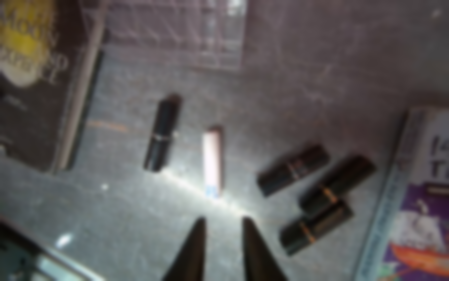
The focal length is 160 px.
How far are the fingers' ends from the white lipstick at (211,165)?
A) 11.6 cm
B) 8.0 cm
B) 8.0 cm
